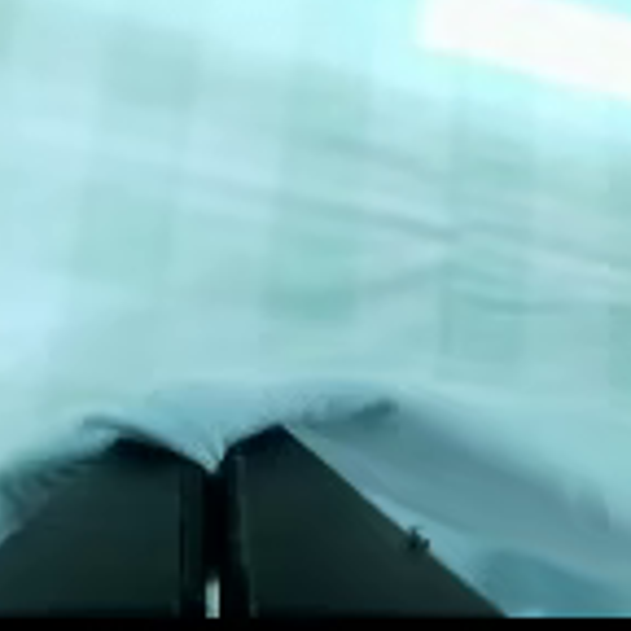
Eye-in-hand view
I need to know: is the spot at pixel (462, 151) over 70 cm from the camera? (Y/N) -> N
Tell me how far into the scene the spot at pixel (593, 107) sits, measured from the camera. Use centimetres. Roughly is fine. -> 49 cm
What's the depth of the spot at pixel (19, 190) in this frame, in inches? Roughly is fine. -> 15 in
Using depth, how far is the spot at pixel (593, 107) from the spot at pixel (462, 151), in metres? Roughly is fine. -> 0.07 m
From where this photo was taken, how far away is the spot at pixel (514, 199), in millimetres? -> 463 mm
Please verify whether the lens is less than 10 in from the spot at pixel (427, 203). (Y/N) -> N
